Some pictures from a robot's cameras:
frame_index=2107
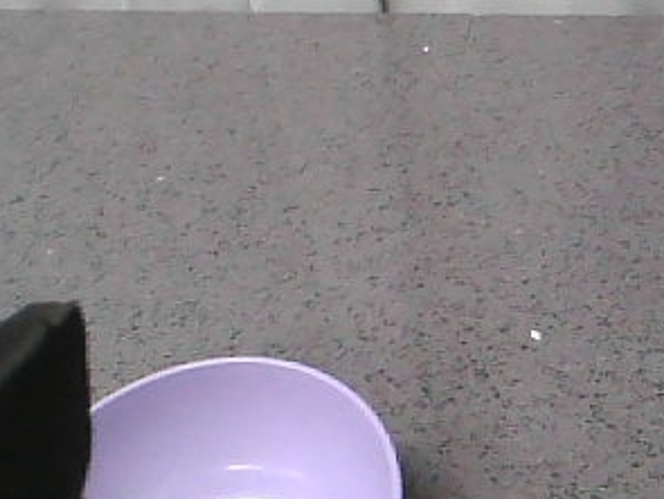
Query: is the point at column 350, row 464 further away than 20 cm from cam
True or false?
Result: true
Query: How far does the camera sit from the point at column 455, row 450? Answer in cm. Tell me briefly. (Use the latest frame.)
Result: About 45.1 cm.
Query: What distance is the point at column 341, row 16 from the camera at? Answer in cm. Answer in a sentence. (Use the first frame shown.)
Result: I'd say 76.9 cm.
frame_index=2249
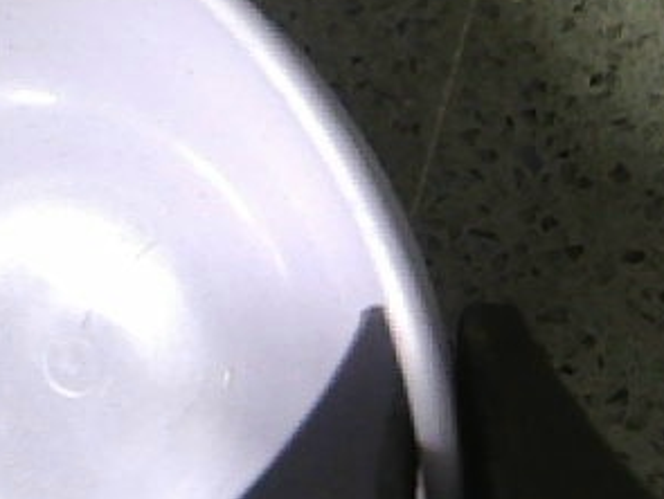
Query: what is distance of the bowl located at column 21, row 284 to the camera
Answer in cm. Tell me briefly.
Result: Depth: 15.6 cm.
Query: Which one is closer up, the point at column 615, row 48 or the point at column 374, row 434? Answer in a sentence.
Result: The nearer one is the point at column 374, row 434.
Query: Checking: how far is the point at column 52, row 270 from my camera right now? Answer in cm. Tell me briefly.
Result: Maybe 15.5 cm.
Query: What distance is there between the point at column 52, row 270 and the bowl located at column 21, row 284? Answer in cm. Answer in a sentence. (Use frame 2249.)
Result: I get 0.5 cm.
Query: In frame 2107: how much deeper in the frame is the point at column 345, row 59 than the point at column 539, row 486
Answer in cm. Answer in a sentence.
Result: The gap is 28.6 cm.
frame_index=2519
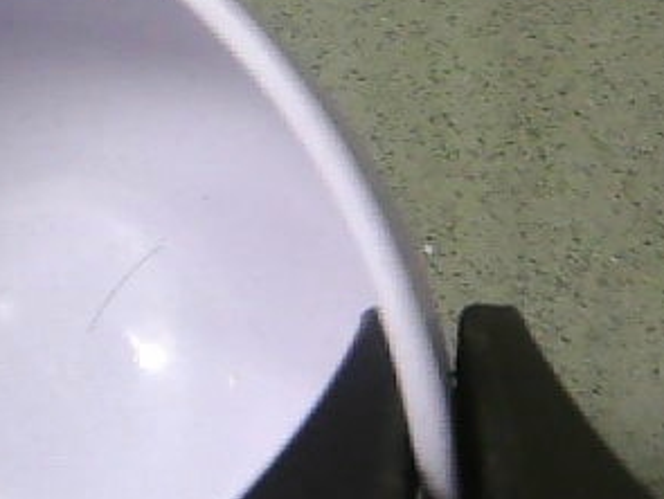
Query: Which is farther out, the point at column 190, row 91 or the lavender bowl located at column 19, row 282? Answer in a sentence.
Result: The lavender bowl located at column 19, row 282 is the more distant one.
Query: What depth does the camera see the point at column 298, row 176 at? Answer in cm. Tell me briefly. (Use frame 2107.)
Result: About 62.1 cm from the camera.
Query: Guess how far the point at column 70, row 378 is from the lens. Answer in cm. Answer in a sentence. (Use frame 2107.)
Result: I'd estimate 11.3 cm.
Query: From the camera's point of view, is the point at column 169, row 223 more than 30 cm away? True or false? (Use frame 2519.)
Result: false
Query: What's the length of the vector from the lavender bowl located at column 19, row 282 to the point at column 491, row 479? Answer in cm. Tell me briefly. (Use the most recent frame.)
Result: About 10.0 cm, straight-line.
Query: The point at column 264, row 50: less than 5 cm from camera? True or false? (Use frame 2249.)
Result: false
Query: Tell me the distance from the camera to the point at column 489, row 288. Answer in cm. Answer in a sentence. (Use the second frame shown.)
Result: It's 14.1 cm away.
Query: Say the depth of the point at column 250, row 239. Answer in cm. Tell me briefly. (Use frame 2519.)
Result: Roughly 15.1 cm from the viewpoint.
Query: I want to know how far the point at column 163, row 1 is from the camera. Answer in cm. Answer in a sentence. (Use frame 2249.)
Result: The depth is 12.9 cm.
